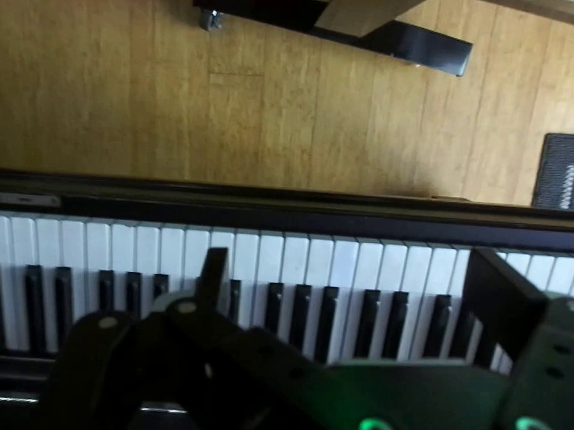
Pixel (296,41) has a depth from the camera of 107 cm.
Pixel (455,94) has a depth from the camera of 112 cm.
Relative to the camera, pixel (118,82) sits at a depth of 108 cm.
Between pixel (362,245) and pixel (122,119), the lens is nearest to pixel (362,245).
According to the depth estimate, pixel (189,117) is 111 cm from the camera.
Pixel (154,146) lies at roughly 112 cm from the camera.
